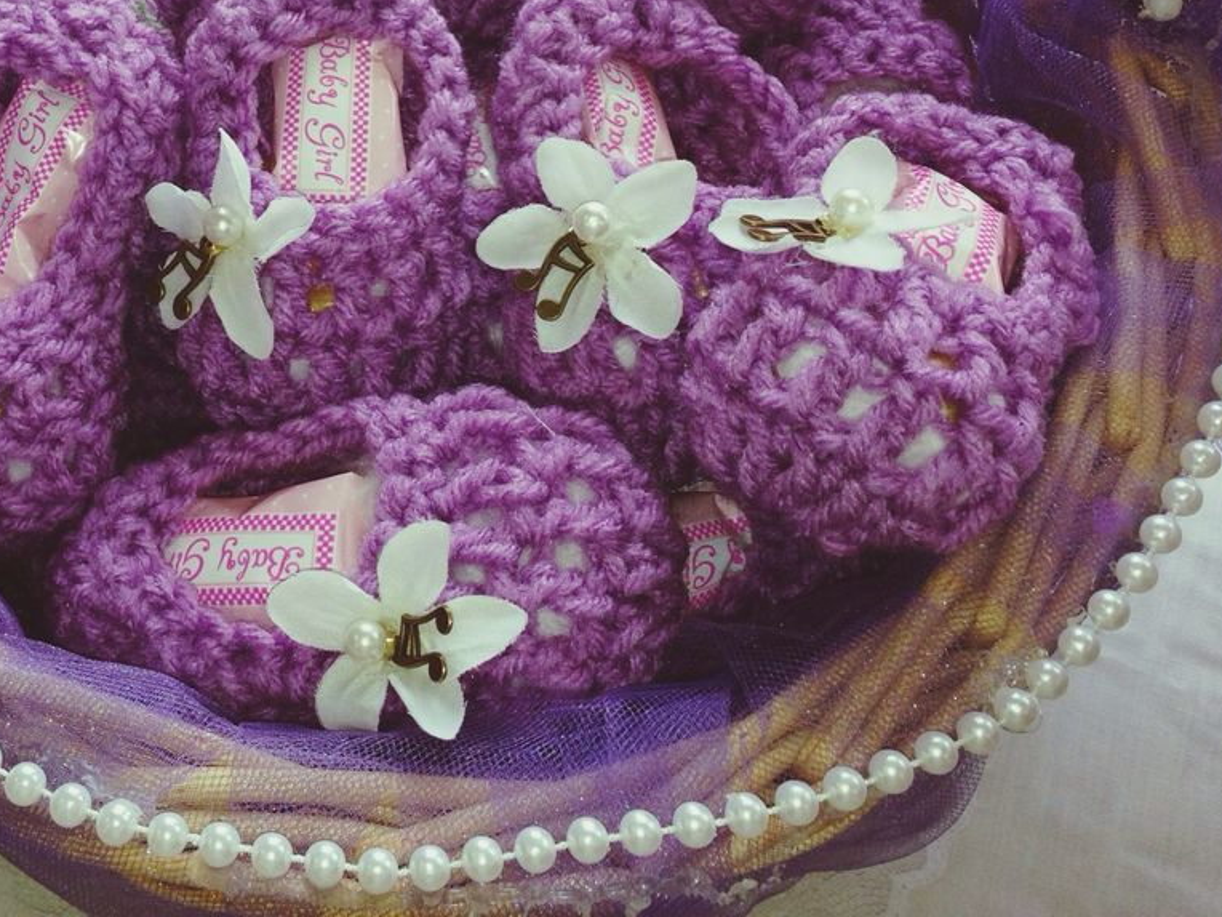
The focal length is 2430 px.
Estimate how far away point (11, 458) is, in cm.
37.2
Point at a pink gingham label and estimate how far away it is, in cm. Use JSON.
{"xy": [18, 170], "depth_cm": 38.7}
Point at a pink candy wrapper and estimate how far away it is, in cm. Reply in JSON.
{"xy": [8, 197], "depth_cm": 38.7}
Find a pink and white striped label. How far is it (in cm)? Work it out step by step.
Location: (338, 119)
Opposite edges: (331, 200), (346, 37)
Size in pixels = √((346 - 331)² + (200 - 37)²) = 164 px
Actual size ≈ 2.6 cm
Distance from the camera = focal length × actual size / size in pixels = 2430 × 2.6 / 164 = 38.5 cm
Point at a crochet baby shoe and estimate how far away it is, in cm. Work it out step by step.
Location: (355, 501)
Opposite edges: (55, 570), (675, 533)
Size in pixels = √((675 - 55)² + (570 - 533)²) = 621 px
Actual size ≈ 9.4 cm
Distance from the camera = focal length × actual size / size in pixels = 2430 × 9.4 / 621 = 36.8 cm
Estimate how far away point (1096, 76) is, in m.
0.379
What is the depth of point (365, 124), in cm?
38.8
